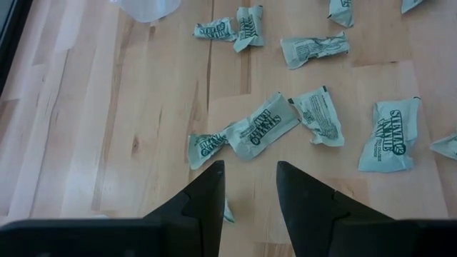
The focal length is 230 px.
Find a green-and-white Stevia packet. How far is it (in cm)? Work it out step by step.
Pixel: (386, 158)
Endpoints: (384, 172), (395, 100)
Size in the image = sqrt((395 - 384)**2 + (172 - 100)**2) = 73 px
Real size ~ 5.3 cm
Distance from the camera = focal length * real size / size in the image = 230 * 5.3 / 73 = 16.7 cm
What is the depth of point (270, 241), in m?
0.18
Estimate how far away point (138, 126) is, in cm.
25.1
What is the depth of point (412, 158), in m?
0.16
